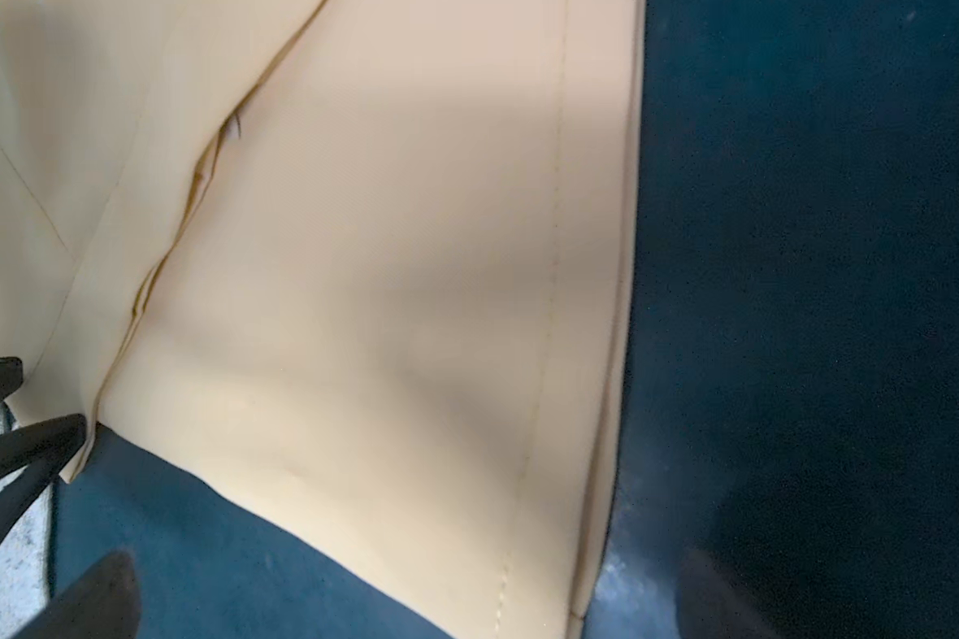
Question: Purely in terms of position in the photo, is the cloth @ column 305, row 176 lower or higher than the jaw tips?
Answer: higher

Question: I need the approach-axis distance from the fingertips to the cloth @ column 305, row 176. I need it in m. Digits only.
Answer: 0.081

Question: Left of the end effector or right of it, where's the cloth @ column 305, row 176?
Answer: left

